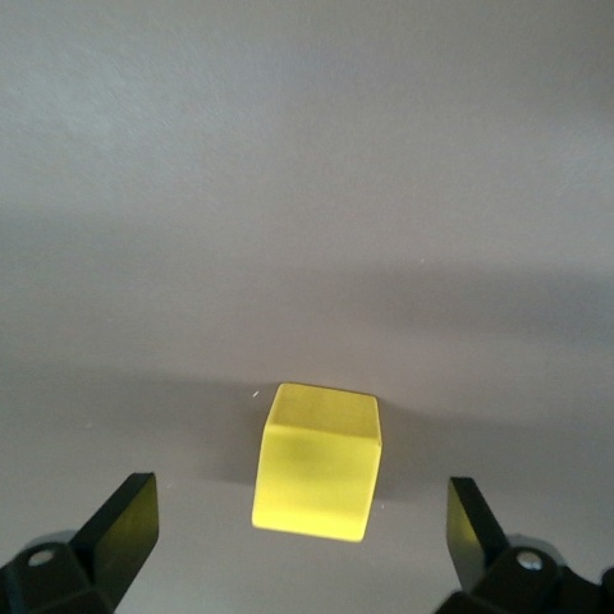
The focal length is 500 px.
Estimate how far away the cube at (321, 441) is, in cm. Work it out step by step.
True span ≈ 6.6 cm
Edges: (308, 534), (330, 389)
Span in the image = √((330 - 308)² + (534 - 389)²) = 147 px
Distance = focal length × true span / span in the image = 500 × 6.6 / 147 = 22.4 cm
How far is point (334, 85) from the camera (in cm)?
21.6
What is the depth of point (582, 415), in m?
0.25
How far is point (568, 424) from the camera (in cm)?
25.1
